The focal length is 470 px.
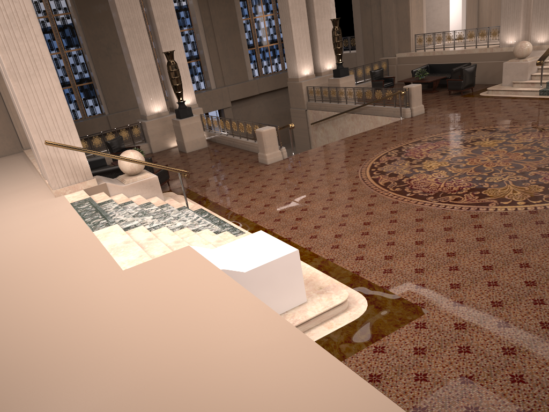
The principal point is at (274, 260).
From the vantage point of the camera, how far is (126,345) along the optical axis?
3707mm

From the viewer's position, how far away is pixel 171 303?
13.7ft

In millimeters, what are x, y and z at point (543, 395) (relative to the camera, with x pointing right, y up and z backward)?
(2171, -1090, -3807)

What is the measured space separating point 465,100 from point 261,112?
12.4 meters

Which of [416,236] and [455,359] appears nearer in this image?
[455,359]

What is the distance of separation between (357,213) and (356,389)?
5.25 m

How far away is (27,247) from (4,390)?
10.3 ft

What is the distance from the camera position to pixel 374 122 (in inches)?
571

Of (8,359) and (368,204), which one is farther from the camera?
(368,204)

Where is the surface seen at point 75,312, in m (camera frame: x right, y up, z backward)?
(-1.83, -0.48, -4.34)

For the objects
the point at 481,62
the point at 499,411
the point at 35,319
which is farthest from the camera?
the point at 481,62

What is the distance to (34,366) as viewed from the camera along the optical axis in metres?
3.67

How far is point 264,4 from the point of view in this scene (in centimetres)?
2313

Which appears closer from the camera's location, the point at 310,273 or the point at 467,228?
the point at 310,273

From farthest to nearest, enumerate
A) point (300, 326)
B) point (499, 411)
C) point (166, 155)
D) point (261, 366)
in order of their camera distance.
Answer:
point (166, 155) → point (300, 326) → point (499, 411) → point (261, 366)

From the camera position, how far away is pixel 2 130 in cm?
1295

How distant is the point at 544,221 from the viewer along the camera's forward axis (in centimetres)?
646

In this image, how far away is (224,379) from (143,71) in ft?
44.1

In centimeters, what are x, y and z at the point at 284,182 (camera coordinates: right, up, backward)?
(22, 165, -999)

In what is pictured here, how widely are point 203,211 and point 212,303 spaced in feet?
16.0

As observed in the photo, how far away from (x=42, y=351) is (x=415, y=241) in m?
4.84

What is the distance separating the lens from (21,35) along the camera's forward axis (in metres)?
7.24

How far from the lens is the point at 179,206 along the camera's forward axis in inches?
345
